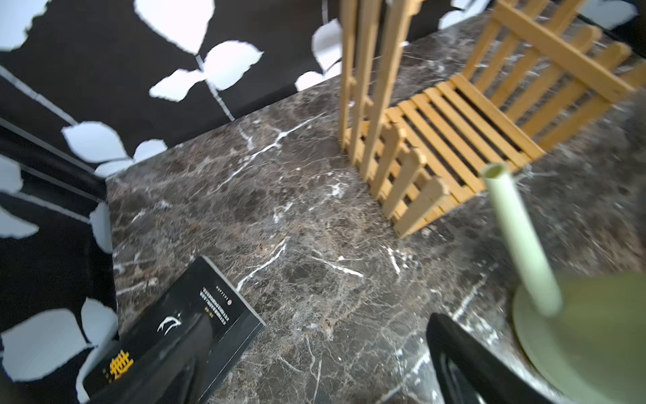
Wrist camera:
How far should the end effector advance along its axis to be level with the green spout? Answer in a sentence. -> The remaining forward travel before the fingers are even with the green spout is 10.9 centimetres.
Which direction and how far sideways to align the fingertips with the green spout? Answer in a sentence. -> The lateral move that lines the hand up with the green spout is 18.7 centimetres right.
